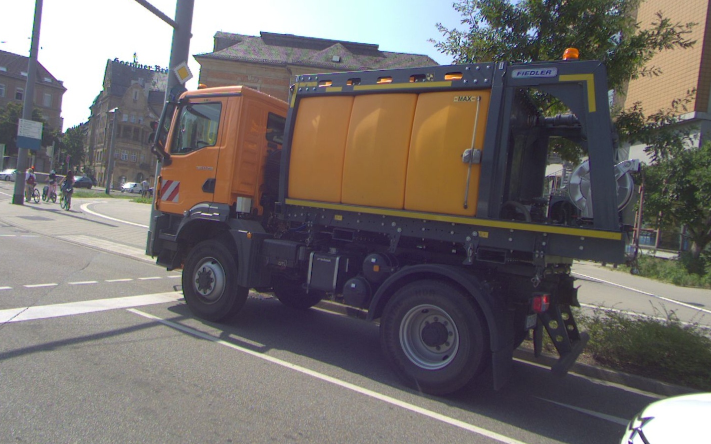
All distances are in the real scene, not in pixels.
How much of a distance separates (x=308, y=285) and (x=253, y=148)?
8.59 feet

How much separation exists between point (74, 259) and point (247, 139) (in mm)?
5663

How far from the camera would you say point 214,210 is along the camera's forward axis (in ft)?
21.1

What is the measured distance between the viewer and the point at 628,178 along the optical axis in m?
4.68

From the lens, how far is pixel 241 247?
592 cm

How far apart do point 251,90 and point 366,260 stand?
2.67 metres

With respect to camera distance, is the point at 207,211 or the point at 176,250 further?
the point at 176,250

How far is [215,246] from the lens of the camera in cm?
617

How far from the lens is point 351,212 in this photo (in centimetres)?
534

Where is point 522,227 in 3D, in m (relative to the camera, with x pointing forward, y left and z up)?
(4.39, -1.44, -0.05)

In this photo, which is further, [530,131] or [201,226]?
[201,226]

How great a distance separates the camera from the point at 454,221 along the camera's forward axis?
469 cm

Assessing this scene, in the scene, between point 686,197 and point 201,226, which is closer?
point 201,226

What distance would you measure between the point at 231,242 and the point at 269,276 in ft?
3.57

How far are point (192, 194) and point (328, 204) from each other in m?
2.24

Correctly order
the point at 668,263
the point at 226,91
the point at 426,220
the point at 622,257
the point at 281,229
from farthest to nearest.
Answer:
1. the point at 668,263
2. the point at 281,229
3. the point at 226,91
4. the point at 426,220
5. the point at 622,257

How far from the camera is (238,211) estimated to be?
613 cm

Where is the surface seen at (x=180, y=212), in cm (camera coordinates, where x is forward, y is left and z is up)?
(664, 242, 13)

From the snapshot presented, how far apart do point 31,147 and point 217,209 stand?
20.5 meters

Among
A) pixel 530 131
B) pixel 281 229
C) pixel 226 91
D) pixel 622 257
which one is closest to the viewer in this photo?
pixel 622 257

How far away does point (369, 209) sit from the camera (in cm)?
513

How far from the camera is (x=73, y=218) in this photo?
18.2m

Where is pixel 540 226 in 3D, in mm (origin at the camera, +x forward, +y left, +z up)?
(4350, -1581, -36)
